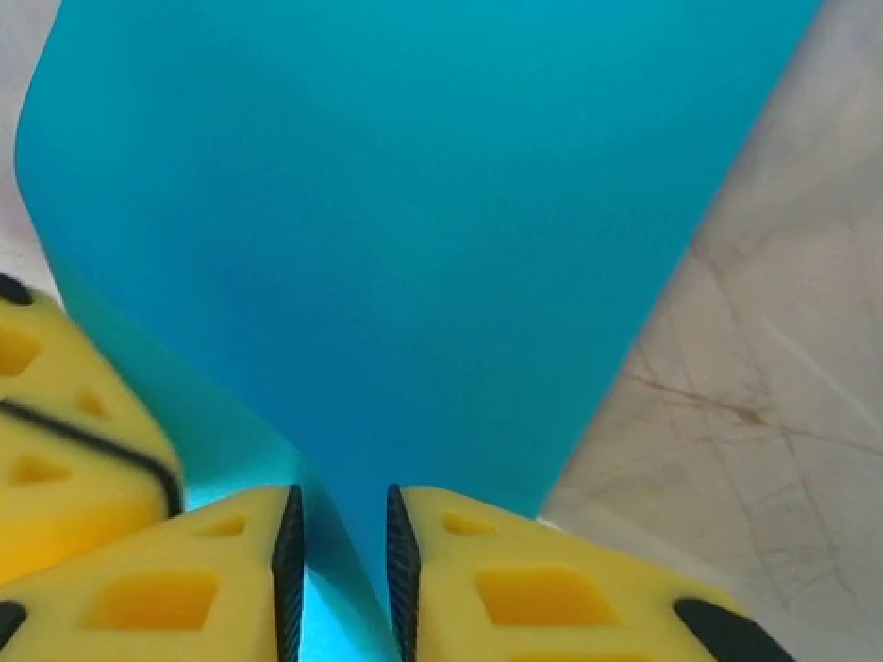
my fingertips and the teal paper located at (406, 72): how far apart, in meters? A rough figure will do. ~0.06 m
